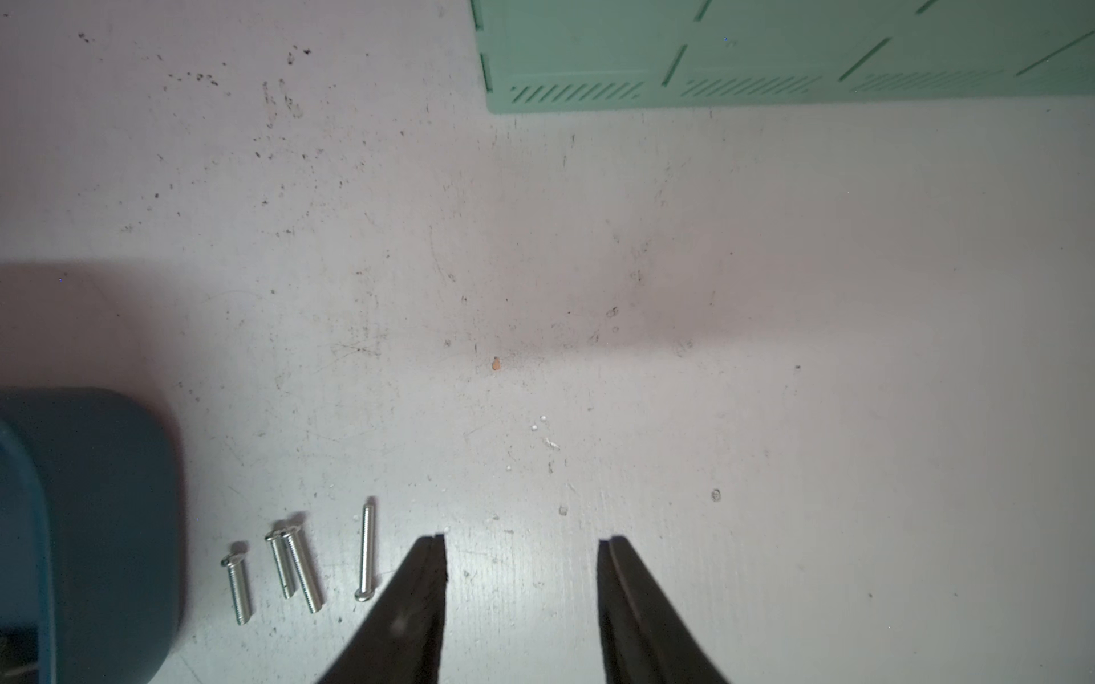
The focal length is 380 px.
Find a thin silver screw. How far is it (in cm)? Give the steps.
Position in the image: (234, 561)
Edge pixels: (231, 554), (241, 625)
Apparent size = √((241 - 231)² + (625 - 554)²) = 72 px
Physical size ≈ 3.5 cm
Depth = focal length × physical size / apparent size = 380 × 3.5 / 72 = 18.5 cm
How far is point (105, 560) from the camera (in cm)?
15.7
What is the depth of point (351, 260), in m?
0.197
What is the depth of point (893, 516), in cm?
19.6
